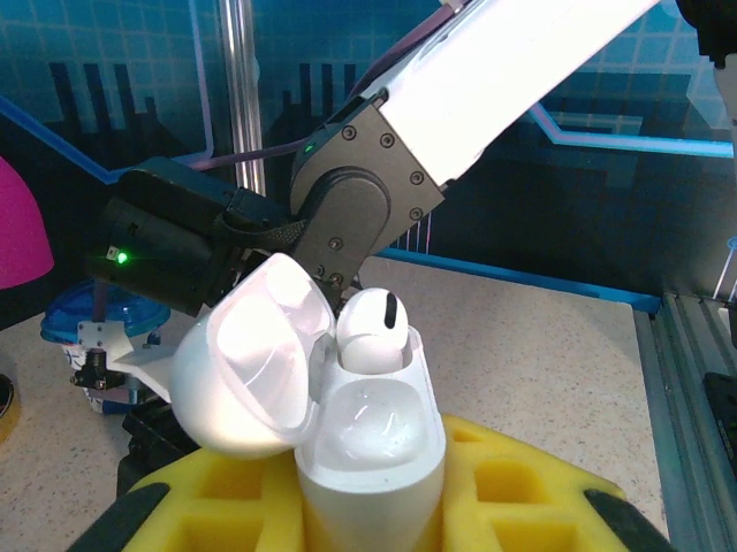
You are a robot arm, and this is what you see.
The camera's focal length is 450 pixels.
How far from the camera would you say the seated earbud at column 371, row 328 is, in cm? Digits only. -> 8.8
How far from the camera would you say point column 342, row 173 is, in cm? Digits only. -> 19.7
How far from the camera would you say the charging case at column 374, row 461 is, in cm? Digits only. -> 5.6
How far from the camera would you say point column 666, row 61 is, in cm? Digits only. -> 55.6
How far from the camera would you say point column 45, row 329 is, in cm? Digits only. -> 35.7
